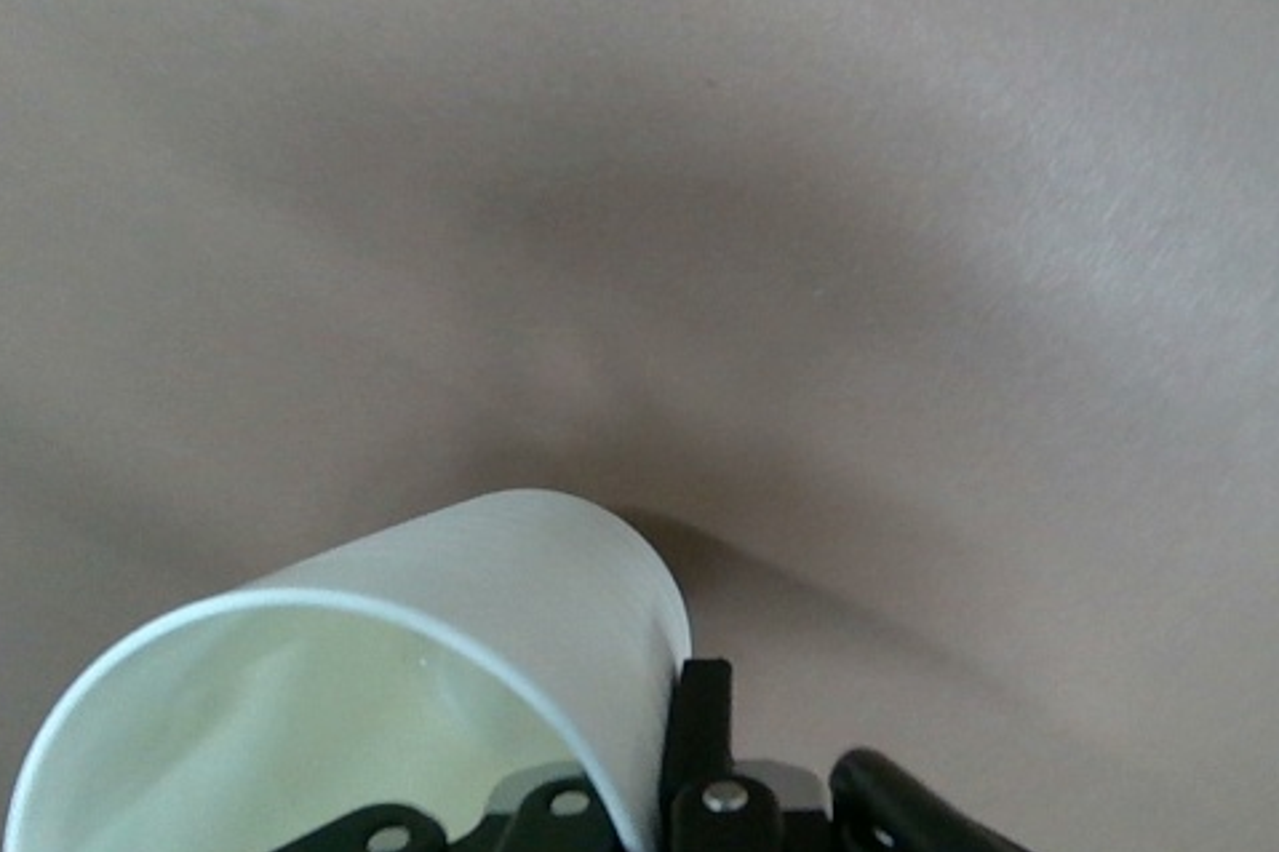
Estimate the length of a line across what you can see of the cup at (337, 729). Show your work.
Physical size ≈ 7.5 cm
Opposite edges: (35, 740), (663, 719)
Size in pixels = √((663 - 35)² + (740 - 719)²) = 628 px
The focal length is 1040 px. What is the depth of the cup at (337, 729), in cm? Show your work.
Distance from the camera = focal length × physical size / size in pixels = 1040 × 7.5 / 628 = 12.4 cm
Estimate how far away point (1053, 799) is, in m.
0.20
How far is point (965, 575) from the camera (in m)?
0.19
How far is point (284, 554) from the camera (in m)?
0.21
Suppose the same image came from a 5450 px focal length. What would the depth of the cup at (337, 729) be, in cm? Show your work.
Distance from the camera = focal length × physical size / size in pixels = 5450 × 7.5 / 628 = 65.1 cm
